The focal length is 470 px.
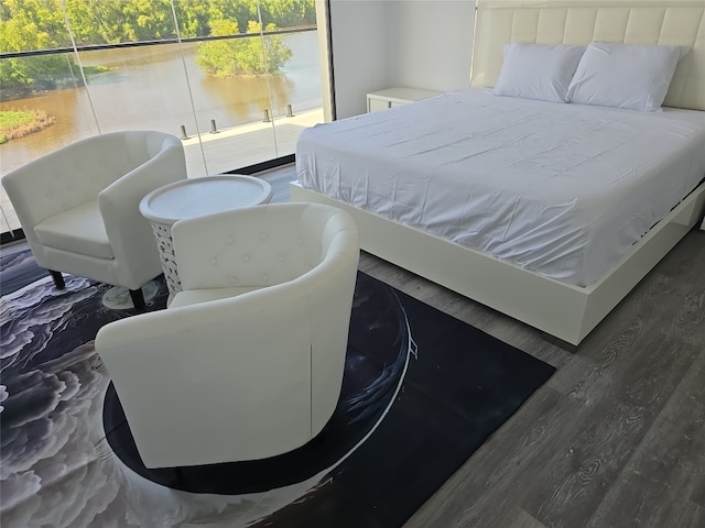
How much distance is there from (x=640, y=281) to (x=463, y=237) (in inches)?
39.5

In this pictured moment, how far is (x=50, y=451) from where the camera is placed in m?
1.65

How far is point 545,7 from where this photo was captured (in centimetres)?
348

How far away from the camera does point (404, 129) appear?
2.82 m

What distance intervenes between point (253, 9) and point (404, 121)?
2.12 meters

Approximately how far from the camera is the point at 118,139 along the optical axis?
262cm

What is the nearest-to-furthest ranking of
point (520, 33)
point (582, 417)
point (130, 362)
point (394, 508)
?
1. point (130, 362)
2. point (394, 508)
3. point (582, 417)
4. point (520, 33)

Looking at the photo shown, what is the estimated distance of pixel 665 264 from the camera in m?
2.57

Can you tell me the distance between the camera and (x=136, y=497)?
1475 mm

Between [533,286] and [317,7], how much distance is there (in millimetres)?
3503

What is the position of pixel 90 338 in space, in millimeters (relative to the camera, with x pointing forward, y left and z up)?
(2193, 1209, -344)

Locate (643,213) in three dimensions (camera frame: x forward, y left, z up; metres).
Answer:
(2.08, -1.27, 0.22)

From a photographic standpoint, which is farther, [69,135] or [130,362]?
[69,135]

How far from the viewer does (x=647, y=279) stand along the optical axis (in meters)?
2.44

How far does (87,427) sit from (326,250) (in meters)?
1.13

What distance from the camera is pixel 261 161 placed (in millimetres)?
4410

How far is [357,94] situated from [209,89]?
165 cm

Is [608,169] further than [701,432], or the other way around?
[608,169]

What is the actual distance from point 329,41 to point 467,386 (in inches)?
144

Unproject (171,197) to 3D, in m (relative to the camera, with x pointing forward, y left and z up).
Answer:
(2.22, 0.85, 0.31)

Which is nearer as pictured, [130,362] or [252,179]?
[130,362]

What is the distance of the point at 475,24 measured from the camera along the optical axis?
398 centimetres

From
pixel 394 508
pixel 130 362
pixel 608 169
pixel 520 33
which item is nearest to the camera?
pixel 130 362
